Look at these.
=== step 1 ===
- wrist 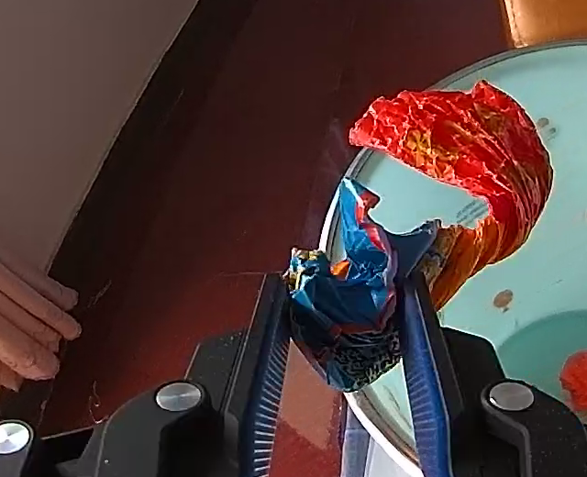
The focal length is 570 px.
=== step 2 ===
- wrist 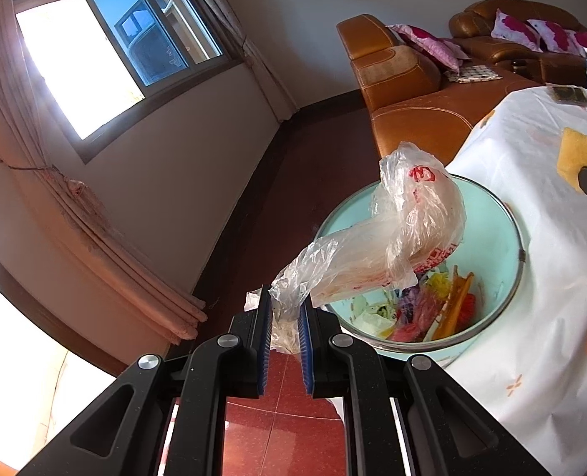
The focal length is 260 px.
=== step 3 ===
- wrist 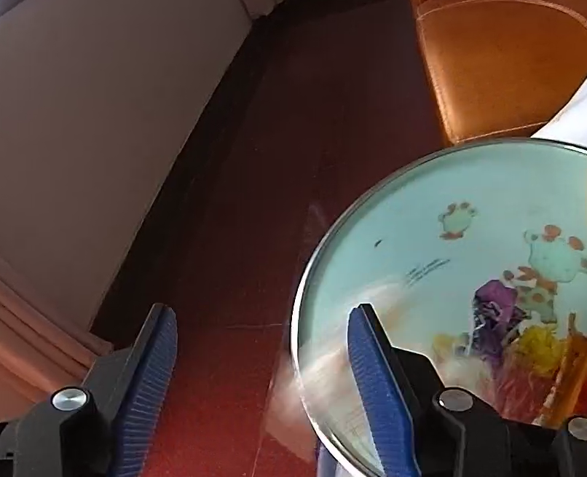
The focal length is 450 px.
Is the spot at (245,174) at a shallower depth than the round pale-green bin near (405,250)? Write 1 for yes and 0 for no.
0
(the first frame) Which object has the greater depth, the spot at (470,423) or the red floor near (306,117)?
the red floor near (306,117)
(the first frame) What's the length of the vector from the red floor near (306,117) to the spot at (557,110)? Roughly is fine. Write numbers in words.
one hundred six centimetres
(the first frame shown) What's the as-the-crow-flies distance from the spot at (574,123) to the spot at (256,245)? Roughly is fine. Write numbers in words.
eighty-six centimetres
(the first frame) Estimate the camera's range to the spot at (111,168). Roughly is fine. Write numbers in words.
one hundred twenty-seven centimetres
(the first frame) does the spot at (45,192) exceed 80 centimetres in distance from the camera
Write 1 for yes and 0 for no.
1
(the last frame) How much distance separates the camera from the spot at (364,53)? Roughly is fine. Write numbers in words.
one hundred eighty-one centimetres
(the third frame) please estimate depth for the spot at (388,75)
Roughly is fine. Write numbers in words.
one hundred sixty-one centimetres
